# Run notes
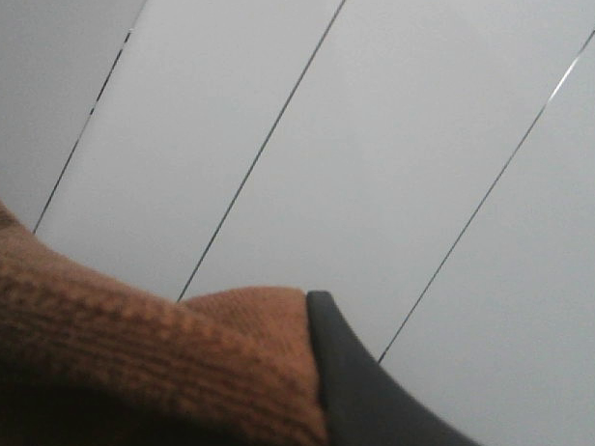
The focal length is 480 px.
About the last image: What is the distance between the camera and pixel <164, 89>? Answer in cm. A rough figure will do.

~87 cm.

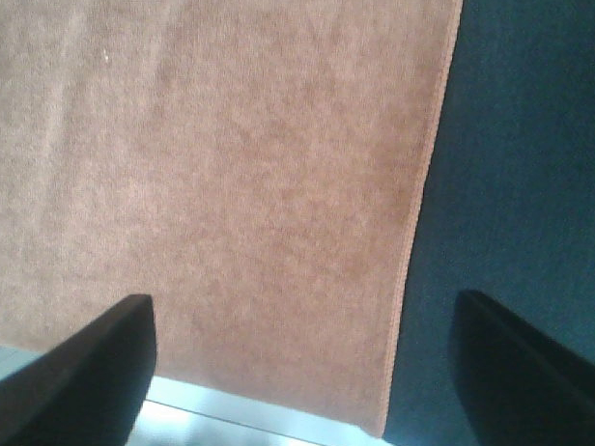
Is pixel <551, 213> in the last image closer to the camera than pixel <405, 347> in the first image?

Yes.

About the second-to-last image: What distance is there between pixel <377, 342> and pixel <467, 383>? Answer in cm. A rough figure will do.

~15 cm.

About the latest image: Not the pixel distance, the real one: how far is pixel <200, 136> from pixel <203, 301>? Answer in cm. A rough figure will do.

~10 cm.

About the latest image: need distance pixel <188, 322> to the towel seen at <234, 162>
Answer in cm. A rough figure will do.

~11 cm.

